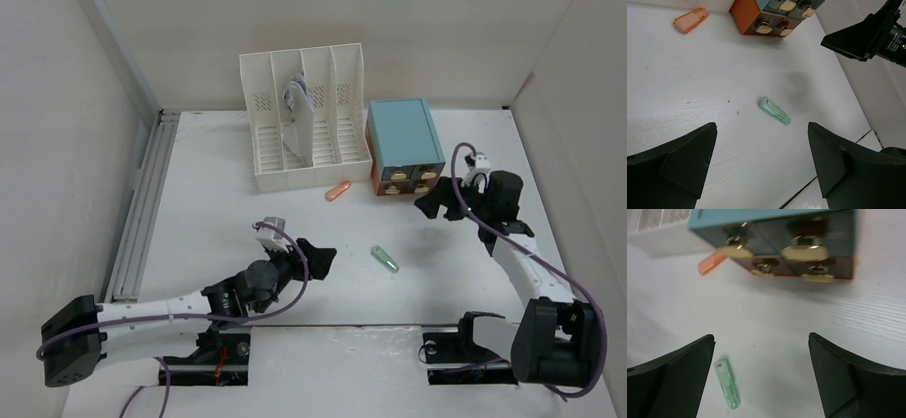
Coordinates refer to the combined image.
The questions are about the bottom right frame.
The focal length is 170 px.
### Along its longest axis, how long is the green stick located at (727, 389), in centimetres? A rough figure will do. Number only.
9

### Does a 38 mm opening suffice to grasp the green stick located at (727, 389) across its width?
Yep.

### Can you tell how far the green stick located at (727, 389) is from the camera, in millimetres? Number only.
284

